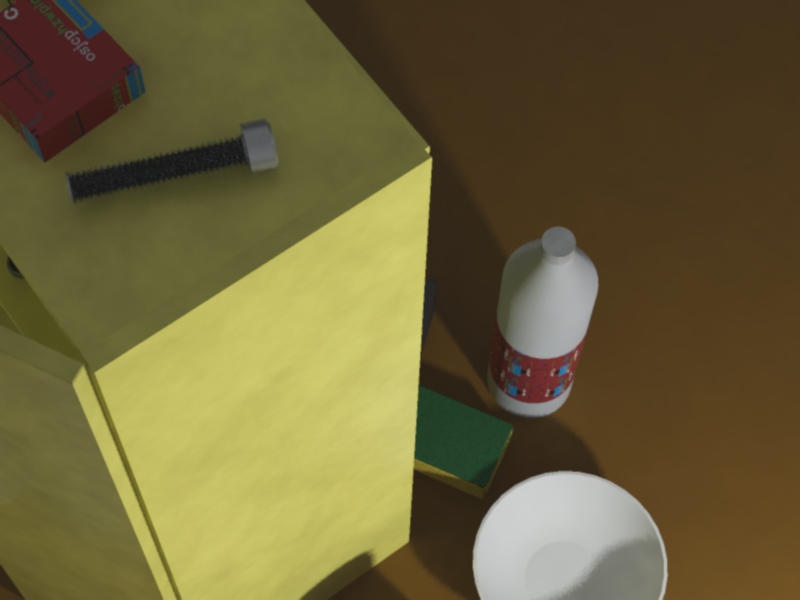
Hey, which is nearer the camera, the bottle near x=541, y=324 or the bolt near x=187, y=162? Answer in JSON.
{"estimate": "bolt"}
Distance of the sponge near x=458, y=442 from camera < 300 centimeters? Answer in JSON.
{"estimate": true}
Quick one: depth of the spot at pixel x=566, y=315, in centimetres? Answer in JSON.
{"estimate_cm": 153}
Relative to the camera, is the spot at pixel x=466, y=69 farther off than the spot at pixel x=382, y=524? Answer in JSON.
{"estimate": true}
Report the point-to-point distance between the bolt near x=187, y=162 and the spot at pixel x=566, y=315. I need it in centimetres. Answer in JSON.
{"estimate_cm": 63}
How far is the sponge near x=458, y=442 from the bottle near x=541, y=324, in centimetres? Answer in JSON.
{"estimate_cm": 21}
